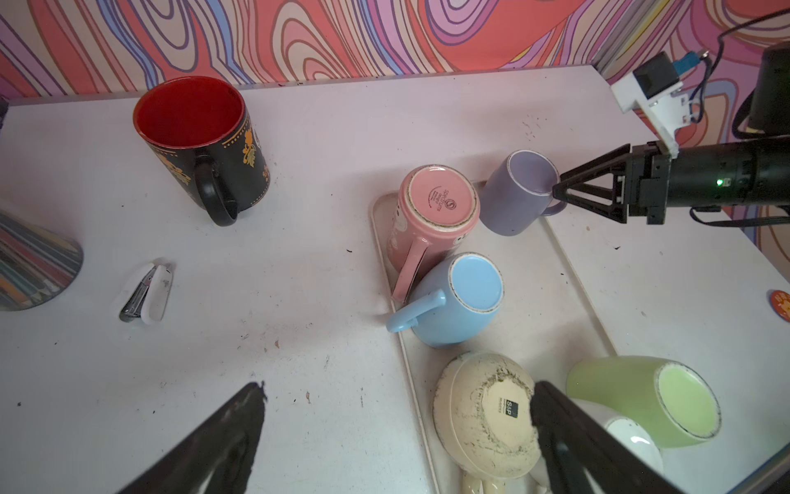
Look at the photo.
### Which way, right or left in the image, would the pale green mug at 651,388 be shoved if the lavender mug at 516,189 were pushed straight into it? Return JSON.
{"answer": "right"}

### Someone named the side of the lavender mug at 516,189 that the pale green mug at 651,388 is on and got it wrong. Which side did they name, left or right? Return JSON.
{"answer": "left"}

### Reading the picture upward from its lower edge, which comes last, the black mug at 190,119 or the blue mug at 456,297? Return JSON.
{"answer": "the black mug"}

